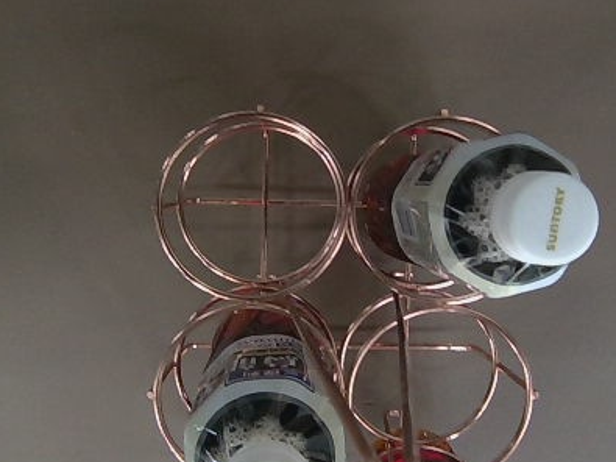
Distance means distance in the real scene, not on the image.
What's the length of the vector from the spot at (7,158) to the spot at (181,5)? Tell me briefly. Just about 0.142 m.
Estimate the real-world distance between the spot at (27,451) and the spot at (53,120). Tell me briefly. I'd say 0.212 m.
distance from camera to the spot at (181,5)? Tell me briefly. About 0.440 m.
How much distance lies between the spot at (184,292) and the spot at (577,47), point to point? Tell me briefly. Roughly 0.286 m in a straight line.
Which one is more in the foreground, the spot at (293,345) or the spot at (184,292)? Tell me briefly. Looks like the spot at (293,345).
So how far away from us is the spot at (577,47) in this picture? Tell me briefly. Somewhere near 0.439 m.
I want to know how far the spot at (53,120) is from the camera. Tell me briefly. Approximately 0.449 m.
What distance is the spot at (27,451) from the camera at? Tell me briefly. Depth: 0.471 m.
